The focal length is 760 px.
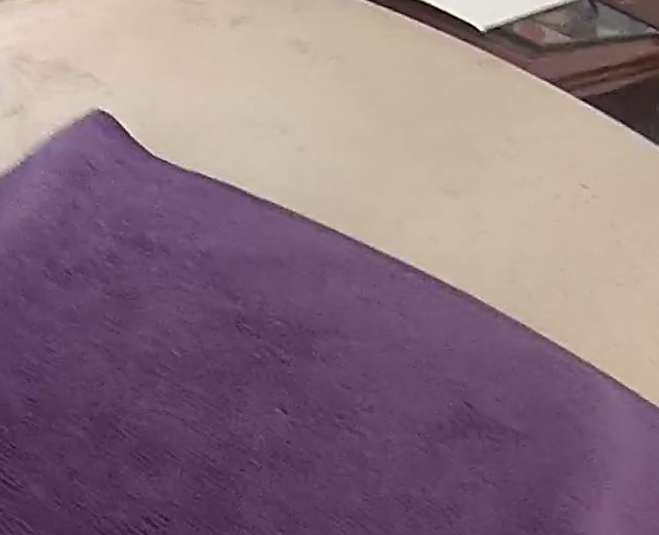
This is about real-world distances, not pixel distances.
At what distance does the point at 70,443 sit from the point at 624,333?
21.2 centimetres

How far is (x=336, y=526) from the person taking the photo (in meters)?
0.190

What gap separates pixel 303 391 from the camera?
8.96 inches

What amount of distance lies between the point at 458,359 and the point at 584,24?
64.0 centimetres

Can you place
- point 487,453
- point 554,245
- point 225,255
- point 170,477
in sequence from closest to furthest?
point 170,477 < point 487,453 < point 225,255 < point 554,245

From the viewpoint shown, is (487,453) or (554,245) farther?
(554,245)

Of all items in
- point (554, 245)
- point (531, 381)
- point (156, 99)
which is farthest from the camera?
point (156, 99)

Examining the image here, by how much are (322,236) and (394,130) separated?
4.78 inches

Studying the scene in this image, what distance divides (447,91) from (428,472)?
300mm

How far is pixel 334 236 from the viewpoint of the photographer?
0.298m

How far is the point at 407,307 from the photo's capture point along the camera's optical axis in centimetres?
26.9

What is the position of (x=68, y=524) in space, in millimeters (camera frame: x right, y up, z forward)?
(-66, -64, 176)

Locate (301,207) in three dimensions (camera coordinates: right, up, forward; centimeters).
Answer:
(-1.1, 2.5, 32.0)

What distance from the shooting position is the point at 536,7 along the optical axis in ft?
2.475

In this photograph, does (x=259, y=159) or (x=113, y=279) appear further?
(x=259, y=159)

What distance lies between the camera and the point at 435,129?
405mm

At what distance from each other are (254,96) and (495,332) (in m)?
0.206

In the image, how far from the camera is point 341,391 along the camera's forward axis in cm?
23.0

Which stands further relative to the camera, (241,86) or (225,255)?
(241,86)

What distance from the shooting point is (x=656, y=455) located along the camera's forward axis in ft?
0.759

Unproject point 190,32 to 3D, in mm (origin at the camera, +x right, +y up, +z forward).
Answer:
(-84, 159, 486)

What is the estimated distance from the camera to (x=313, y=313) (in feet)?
0.847

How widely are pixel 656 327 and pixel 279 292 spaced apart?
15.8 cm
